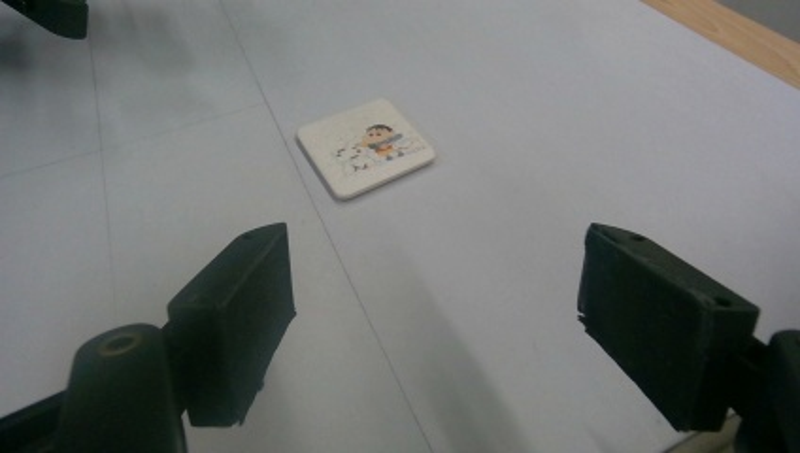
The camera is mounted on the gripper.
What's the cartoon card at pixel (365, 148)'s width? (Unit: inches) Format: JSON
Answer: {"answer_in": 2.2}
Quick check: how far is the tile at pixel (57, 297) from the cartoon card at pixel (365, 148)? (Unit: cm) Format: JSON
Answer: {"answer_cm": 14.9}
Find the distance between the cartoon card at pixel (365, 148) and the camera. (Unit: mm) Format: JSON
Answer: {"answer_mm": 212}
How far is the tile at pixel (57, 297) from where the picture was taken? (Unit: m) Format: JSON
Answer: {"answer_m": 0.170}
